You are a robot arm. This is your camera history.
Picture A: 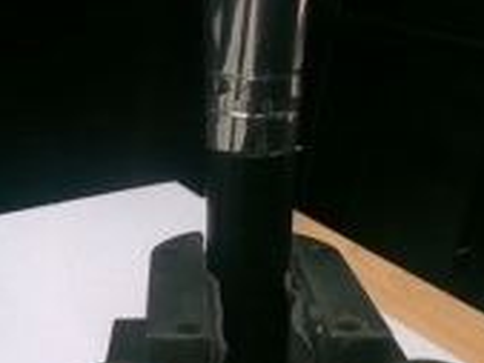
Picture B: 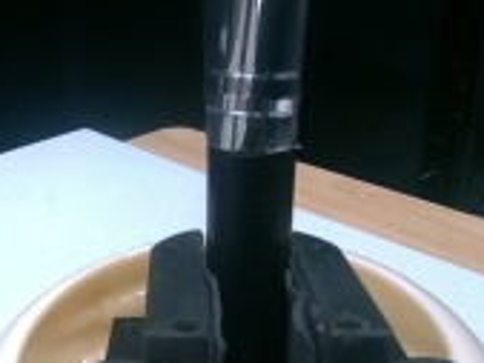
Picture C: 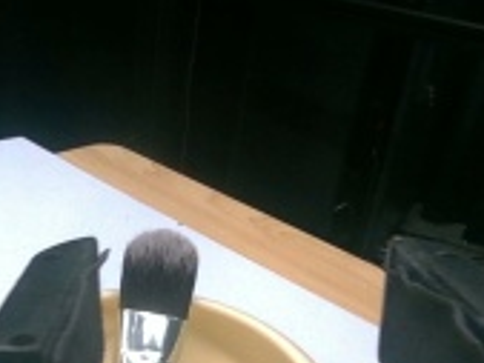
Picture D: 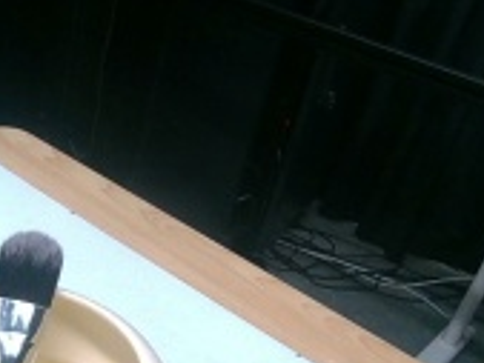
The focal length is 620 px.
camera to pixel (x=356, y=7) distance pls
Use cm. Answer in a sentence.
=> The distance between the lens and pixel (x=356, y=7) is 167 cm.
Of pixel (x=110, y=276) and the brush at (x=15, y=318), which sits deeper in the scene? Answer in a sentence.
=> In this photo, of pixel (x=110, y=276) and the brush at (x=15, y=318), the more distant one is pixel (x=110, y=276).
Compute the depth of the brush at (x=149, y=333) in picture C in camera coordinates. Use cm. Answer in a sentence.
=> The depth of the brush at (x=149, y=333) in picture C is 16 cm.
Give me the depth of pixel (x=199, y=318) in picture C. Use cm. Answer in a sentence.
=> Pixel (x=199, y=318) in picture C appears at a camera distance of 18 cm.
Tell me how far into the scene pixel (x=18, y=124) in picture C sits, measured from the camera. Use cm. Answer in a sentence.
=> The depth of pixel (x=18, y=124) in picture C is 120 cm.
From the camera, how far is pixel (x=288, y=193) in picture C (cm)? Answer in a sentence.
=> Judging by eye, pixel (x=288, y=193) in picture C is 162 cm from the camera.
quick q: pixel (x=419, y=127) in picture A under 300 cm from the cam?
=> yes
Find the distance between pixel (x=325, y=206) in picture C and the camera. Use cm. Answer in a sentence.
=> From the lens, pixel (x=325, y=206) in picture C is about 161 cm away.
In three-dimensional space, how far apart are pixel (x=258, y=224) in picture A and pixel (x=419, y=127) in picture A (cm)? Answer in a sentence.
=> The estimated distance from pixel (x=419, y=127) in picture A to pixel (x=258, y=224) in picture A is 150 cm.
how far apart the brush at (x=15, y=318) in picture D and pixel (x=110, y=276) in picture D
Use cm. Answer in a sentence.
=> A string stretched from the brush at (x=15, y=318) in picture D to pixel (x=110, y=276) in picture D would measure 21 cm.
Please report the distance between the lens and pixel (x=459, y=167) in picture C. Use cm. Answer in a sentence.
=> From where the picture was taken, pixel (x=459, y=167) in picture C is about 206 cm away.
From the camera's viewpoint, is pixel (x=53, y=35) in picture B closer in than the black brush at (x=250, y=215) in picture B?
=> no
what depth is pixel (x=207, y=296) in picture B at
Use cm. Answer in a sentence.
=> Judging by eye, pixel (x=207, y=296) in picture B is 9 cm from the camera.
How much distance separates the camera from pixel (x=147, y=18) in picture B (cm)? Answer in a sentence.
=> The camera is separated from pixel (x=147, y=18) in picture B by 123 cm.
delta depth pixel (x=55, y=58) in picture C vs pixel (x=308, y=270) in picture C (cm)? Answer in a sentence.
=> The difference in camera distance, pixel (x=55, y=58) in picture C minus pixel (x=308, y=270) in picture C, is 79 cm.
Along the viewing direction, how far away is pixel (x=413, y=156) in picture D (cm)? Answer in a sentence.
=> Pixel (x=413, y=156) in picture D is at a depth of 205 cm.
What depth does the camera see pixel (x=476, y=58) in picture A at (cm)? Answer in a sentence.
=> From where the picture was taken, pixel (x=476, y=58) in picture A is about 117 cm away.
